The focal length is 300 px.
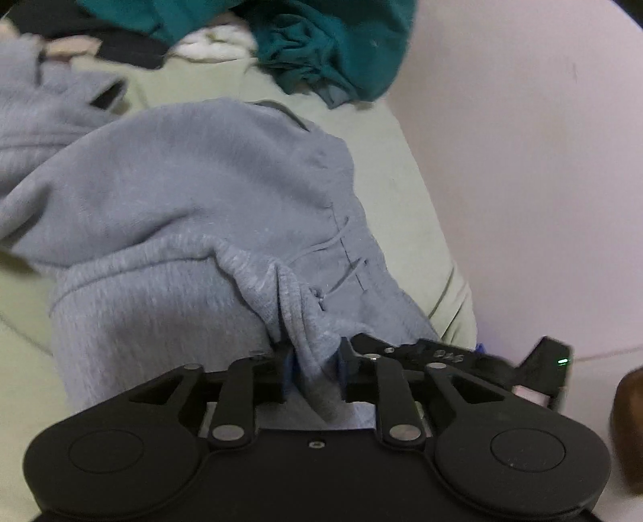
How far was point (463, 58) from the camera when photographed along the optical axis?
478 mm

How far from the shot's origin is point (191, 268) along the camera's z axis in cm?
14.4

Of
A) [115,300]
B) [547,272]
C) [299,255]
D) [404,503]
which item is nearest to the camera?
[404,503]

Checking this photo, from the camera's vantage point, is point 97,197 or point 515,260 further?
point 515,260

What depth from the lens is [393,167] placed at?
0.549m

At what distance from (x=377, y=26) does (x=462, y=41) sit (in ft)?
1.054

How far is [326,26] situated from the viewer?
12.72 inches

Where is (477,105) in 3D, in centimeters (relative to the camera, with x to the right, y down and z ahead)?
(35.1, -38.4, 50.5)

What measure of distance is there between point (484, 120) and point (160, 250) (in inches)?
26.25

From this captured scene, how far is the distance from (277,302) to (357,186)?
1.142 ft

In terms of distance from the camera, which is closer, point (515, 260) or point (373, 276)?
point (373, 276)

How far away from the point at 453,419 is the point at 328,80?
49.5 cm

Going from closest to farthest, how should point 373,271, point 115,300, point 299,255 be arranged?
point 115,300 < point 299,255 < point 373,271

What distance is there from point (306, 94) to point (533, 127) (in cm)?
46.8

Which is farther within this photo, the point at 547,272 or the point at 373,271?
the point at 547,272

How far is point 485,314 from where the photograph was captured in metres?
0.653

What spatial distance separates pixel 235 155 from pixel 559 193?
0.617 m

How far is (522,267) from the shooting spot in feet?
1.838

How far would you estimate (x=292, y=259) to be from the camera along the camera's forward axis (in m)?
0.294

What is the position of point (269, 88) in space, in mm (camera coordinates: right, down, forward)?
(-68, -274, 363)

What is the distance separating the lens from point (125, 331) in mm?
120

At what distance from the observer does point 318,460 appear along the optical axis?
0.054 metres

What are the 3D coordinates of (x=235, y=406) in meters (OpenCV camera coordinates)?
(-0.021, 0.033, 0.072)
